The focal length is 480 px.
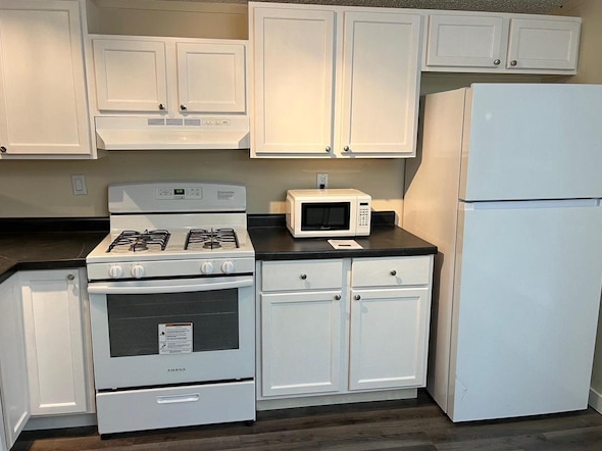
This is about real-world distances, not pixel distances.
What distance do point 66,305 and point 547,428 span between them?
8.02ft

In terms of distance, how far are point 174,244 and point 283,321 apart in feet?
2.16

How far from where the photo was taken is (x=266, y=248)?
93.0 inches

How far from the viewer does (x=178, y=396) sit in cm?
231

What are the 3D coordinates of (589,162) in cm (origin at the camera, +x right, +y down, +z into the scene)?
(137, -30, 227)

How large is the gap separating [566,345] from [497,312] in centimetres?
45

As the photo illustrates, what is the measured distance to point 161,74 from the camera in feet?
7.67

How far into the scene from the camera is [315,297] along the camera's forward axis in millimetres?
2382

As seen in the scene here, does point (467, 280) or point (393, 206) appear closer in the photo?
point (467, 280)

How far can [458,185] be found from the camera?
7.42ft

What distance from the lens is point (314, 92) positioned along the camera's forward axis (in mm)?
2451

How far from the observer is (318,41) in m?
2.40

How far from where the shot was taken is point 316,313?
7.90 feet

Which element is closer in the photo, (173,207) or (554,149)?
(554,149)

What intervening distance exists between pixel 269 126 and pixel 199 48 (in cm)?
51

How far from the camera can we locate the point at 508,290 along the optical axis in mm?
2343

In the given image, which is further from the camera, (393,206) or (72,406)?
(393,206)

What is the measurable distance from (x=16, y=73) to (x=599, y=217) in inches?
113

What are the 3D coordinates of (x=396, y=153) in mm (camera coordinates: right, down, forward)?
(518, -391, 2591)

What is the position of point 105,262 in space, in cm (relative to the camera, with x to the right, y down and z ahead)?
(-87, 17, 212)

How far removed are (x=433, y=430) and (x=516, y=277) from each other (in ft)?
2.88
